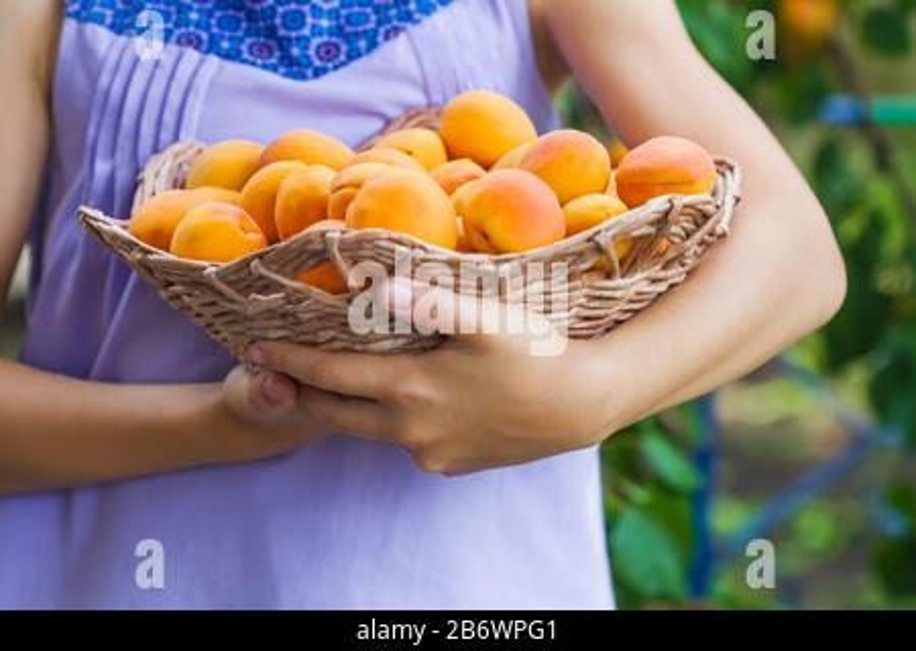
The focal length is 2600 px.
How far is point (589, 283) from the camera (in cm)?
113.7
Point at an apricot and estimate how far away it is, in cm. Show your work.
Location: (406, 208)
Opposite edges: (357, 196), (454, 220)
Apparent size = sqrt((454 - 357)**2 + (220 - 196)**2) = 100 px
Actual size ~ 4.4 cm
Depth = focal length * actual size / apparent size = 2600 * 4.4 / 100 = 114.4 cm
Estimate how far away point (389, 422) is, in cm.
117.3
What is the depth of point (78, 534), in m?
1.332
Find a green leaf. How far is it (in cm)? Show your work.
Location: (646, 558)
Opposite edges: (621, 515), (670, 597)
Apparent size = sqrt((670 - 621)**2 + (597 - 515)**2) = 96 px
Actual size ~ 6.7 cm
Depth = focal length * actual size / apparent size = 2600 * 6.7 / 96 = 181.5 cm
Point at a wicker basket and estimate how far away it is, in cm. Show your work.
Location: (518, 275)
Opposite edges: (121, 257), (725, 232)
Apparent size = sqrt((725 - 121)**2 + (257 - 232)**2) = 605 px
Actual size ~ 26.7 cm
Depth = focal length * actual size / apparent size = 2600 * 26.7 / 605 = 114.7 cm
